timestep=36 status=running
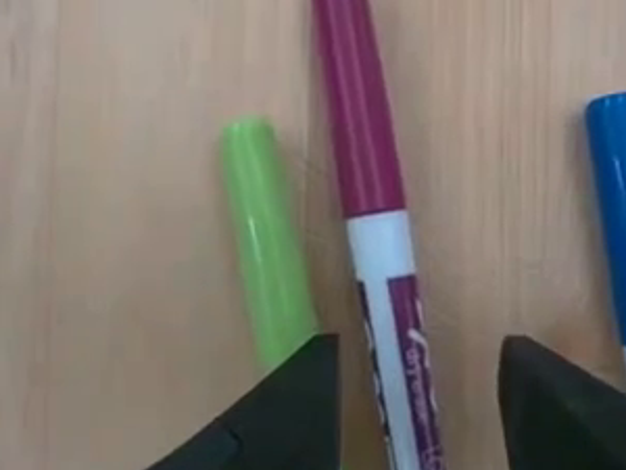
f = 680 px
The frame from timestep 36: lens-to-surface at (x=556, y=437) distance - 0.08 meters
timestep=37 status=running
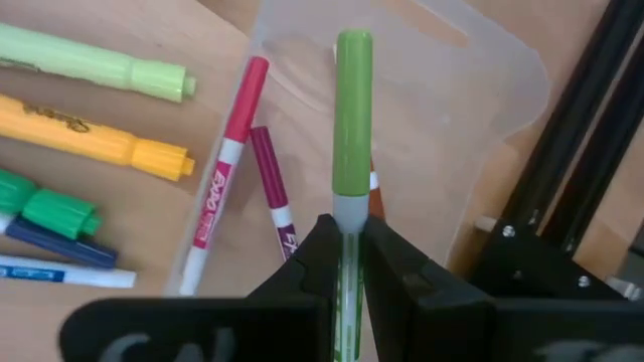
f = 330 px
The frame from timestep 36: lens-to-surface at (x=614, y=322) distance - 0.13 meters
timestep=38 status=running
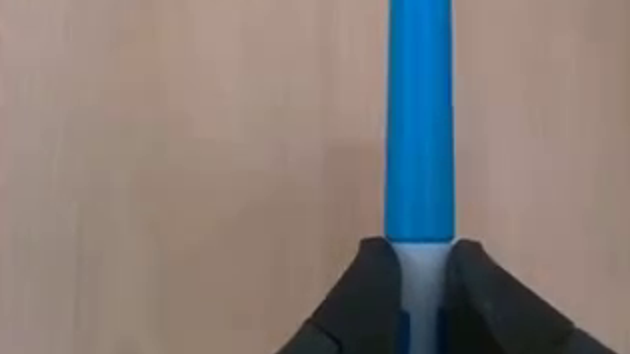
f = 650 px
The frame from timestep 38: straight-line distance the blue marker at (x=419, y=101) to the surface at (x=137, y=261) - 0.11 meters
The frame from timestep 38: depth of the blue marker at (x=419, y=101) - 0.11 meters
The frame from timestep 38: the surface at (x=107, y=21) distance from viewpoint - 0.19 meters
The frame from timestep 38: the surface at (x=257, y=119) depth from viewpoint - 0.19 meters
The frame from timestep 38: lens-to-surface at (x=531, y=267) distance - 0.18 meters
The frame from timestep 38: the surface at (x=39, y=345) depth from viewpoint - 0.18 meters
